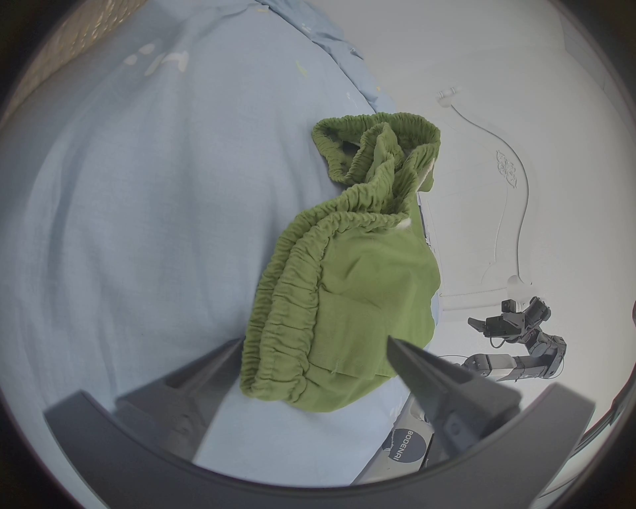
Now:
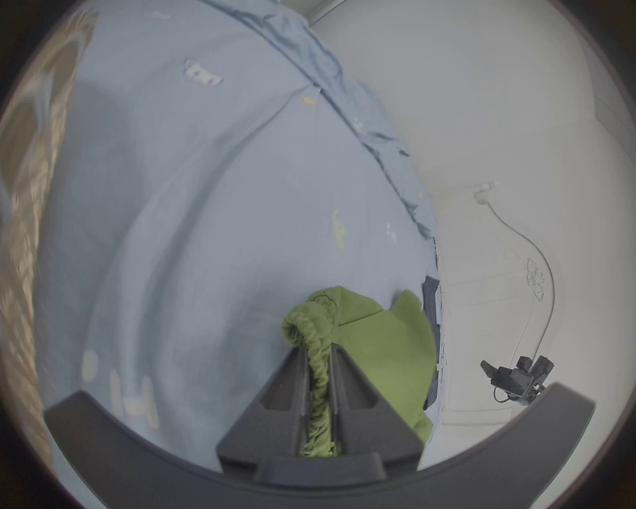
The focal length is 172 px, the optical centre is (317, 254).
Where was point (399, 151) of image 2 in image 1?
[351, 52]
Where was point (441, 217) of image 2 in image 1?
hidden
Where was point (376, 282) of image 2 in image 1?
[342, 115]
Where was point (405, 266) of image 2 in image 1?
hidden
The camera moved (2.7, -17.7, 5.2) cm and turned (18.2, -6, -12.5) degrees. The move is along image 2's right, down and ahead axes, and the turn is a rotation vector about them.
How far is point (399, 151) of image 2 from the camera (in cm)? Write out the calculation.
Match in image 1: (351, 52)
Lens distortion: too large to triangulate
Depth by eye: about 49.3 cm
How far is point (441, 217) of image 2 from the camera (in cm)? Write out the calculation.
Match in image 1: hidden, so can't triangulate
Depth by eye: about 103.1 cm
